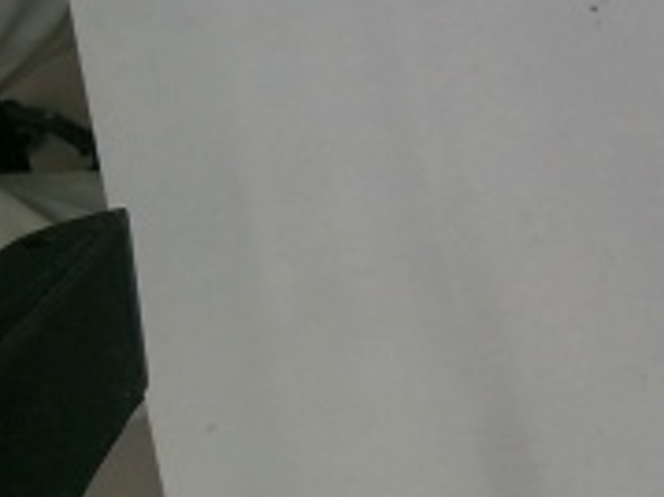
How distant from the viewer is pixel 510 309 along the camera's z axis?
274mm

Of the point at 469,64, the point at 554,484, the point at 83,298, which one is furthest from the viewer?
the point at 469,64

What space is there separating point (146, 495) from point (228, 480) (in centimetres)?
64.0

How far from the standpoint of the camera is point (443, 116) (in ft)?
0.93

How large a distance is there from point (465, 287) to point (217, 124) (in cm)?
10.6

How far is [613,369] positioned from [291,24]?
0.17 m

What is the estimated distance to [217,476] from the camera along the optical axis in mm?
280

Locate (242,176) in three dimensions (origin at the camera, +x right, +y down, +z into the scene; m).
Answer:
(-0.031, -0.026, 0.292)

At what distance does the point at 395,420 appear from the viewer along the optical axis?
0.27 meters

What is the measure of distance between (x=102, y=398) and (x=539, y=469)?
0.677 feet

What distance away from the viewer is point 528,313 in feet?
0.89

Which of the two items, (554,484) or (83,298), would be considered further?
(554,484)

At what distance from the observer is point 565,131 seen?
278 mm

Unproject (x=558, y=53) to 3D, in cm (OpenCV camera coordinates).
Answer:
(8.2, -7.1, 28.2)

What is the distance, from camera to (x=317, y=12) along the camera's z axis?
0.970 feet

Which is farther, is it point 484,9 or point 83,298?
point 484,9

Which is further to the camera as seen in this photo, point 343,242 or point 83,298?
point 343,242

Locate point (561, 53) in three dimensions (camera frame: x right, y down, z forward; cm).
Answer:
(8.4, -7.1, 28.2)

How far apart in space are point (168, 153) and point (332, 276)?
0.07 metres

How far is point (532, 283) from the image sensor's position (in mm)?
274

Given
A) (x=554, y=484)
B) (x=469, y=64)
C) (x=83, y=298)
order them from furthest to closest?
(x=469, y=64)
(x=554, y=484)
(x=83, y=298)

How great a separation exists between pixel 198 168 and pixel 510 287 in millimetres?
118

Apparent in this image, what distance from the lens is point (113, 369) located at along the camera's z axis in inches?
3.68
